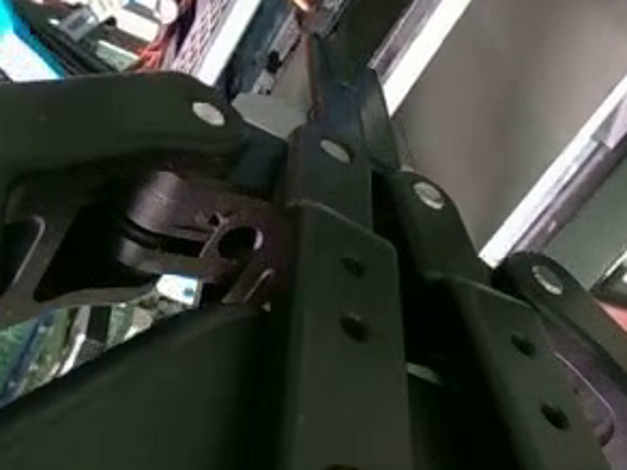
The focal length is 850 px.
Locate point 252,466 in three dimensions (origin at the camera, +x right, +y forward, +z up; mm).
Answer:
(-5, 72, -19)

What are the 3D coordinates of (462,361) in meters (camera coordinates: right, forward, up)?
(0.016, 0.096, -0.014)

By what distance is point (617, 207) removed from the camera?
195mm

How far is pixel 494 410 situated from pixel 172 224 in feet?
0.15

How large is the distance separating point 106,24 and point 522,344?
22.4 cm

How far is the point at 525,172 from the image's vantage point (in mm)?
243

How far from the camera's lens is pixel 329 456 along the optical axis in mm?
69

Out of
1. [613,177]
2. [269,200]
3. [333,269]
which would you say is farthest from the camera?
[613,177]

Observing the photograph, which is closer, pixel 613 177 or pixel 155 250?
pixel 155 250

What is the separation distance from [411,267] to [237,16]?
0.10 metres

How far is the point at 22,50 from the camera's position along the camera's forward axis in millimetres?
144

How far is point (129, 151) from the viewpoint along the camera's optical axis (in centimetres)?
9.7

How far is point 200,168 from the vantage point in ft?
0.35

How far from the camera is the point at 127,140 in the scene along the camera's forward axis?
3.81 inches

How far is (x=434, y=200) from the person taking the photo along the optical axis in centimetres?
12.7

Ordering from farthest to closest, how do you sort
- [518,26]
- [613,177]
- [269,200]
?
[518,26] → [613,177] → [269,200]

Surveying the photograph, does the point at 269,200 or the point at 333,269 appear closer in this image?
the point at 333,269

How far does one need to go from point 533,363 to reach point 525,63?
0.18 meters

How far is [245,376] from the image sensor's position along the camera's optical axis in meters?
0.08

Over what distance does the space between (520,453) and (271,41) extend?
0.13 meters

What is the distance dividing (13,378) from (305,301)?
37.1cm

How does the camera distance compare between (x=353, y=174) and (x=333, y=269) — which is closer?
(x=333, y=269)

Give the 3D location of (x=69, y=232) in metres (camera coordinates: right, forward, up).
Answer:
(-0.030, 0.105, 0.000)
